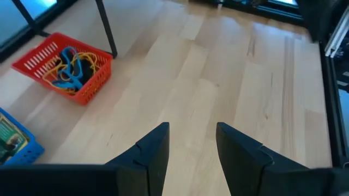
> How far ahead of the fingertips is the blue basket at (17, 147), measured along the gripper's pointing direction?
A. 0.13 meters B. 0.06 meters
A
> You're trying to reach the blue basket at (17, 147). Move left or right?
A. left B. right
A
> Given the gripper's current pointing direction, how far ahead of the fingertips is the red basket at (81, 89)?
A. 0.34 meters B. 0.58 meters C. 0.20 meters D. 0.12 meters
C
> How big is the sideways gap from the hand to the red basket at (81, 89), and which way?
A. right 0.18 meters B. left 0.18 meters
B
